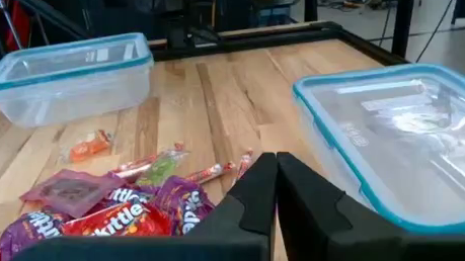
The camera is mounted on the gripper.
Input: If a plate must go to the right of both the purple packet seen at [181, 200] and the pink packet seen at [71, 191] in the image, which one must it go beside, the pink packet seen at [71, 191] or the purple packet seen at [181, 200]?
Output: the purple packet
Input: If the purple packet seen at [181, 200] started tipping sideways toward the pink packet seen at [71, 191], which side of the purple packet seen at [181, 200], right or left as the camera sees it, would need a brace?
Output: left
